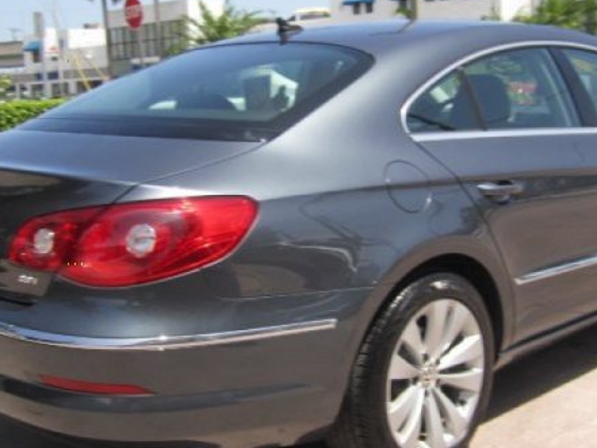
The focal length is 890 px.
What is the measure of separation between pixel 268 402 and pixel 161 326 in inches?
15.8

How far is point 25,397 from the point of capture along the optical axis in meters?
2.54

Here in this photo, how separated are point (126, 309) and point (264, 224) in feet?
1.47

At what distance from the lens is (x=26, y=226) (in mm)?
2614

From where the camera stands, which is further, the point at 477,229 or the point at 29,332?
the point at 477,229

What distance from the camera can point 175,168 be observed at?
102 inches

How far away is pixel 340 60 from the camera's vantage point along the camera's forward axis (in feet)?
10.5

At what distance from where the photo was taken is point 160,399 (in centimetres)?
244

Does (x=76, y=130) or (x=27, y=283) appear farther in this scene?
(x=76, y=130)

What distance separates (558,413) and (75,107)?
2312mm

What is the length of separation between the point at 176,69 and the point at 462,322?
63.5 inches

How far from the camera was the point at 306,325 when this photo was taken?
2597 mm

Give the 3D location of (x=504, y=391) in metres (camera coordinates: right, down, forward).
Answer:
(0.90, 0.74, 3.89)

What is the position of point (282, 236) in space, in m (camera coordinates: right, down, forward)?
(-0.05, 0.03, 2.56)

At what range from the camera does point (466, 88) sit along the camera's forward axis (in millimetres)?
3313

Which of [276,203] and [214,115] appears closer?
[276,203]

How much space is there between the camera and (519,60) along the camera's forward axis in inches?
143

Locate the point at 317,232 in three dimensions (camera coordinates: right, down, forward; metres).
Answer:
(0.06, 0.02, 2.63)

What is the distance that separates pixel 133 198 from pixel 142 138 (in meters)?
0.45

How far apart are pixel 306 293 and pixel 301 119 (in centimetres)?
57

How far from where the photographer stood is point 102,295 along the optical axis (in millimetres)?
2440
